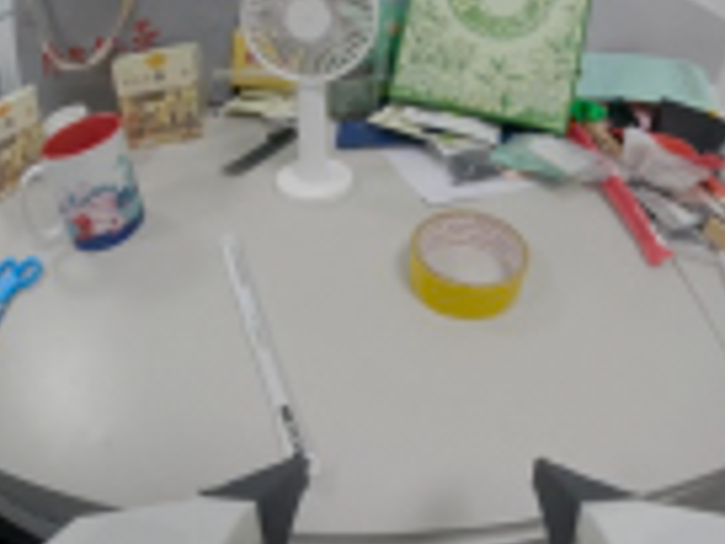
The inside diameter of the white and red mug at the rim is 7.4 cm.
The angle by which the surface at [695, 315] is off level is 0°.
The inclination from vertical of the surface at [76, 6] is 5°.
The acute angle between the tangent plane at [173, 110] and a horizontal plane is 88°.
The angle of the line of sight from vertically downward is 48°.
